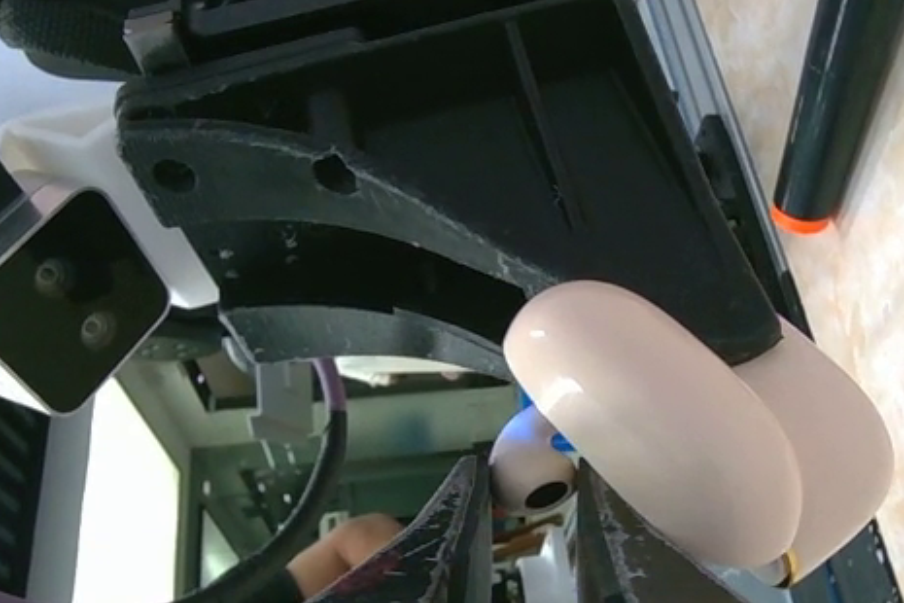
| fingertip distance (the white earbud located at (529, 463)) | 13 mm |
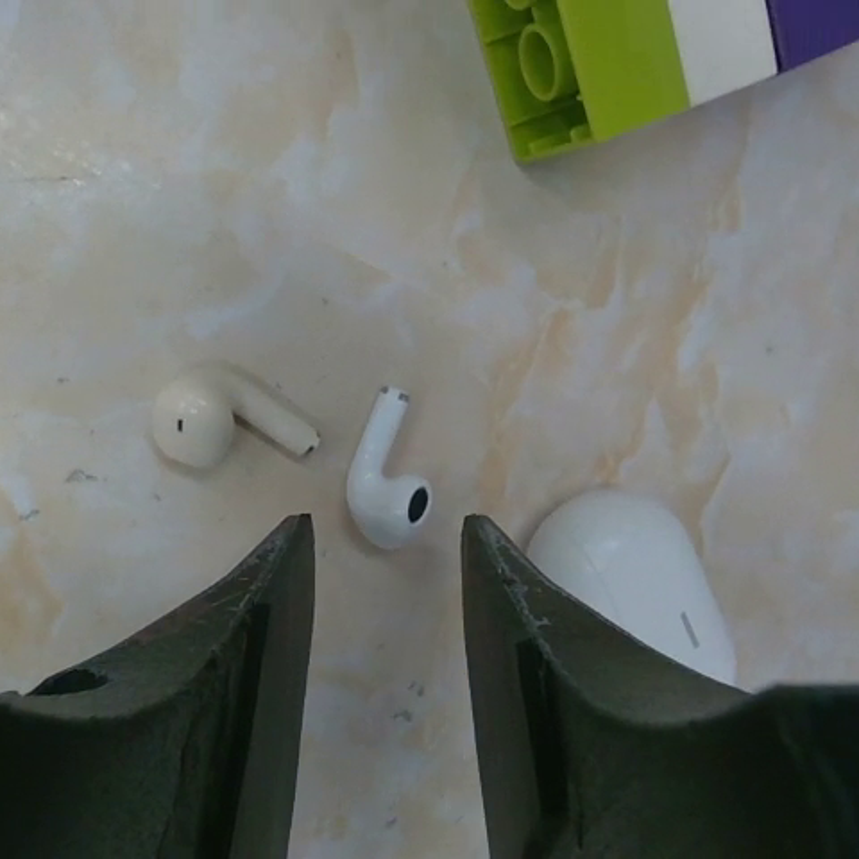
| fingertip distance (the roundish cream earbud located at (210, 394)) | 44 mm |
